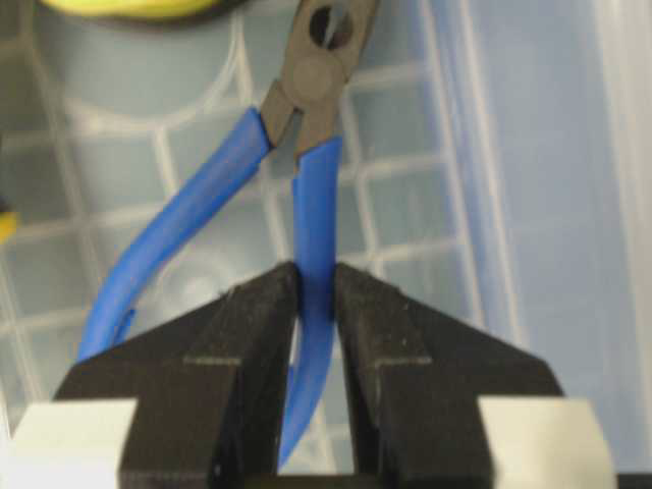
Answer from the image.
Query: From where this photo was taken, how far away is the point at (28, 219)? In centimeters, please. A rough figure will do.
Result: 19
Query: From where this photo was taken, how far away is the point at (344, 210)? In centimeters, please. A rough figure will do.
Result: 19
Query: From where this photo was taken, how far away is the point at (348, 296)? In centimeters, please. A rough figure will do.
Result: 12
Query: From where this photo was taken, how far away is the point at (488, 234)? In centimeters, please. A rough figure will do.
Result: 19
